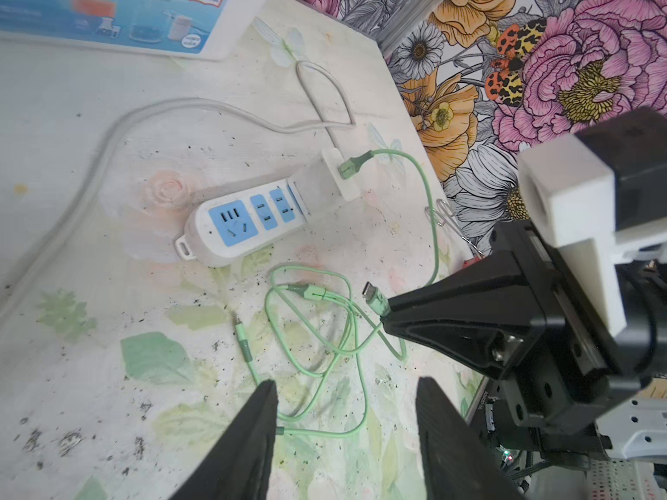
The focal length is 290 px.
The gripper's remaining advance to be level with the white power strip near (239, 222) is 17.2 centimetres.
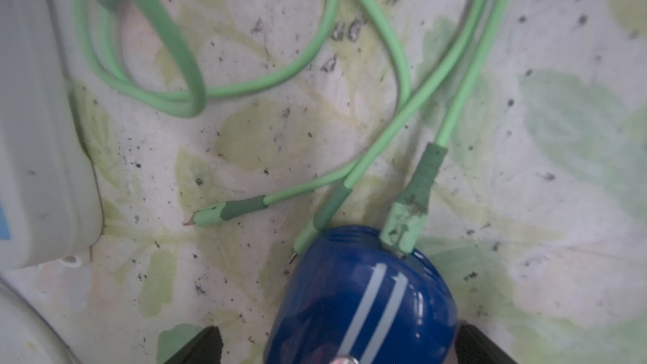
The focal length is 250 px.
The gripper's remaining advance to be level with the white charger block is 3.6 centimetres.
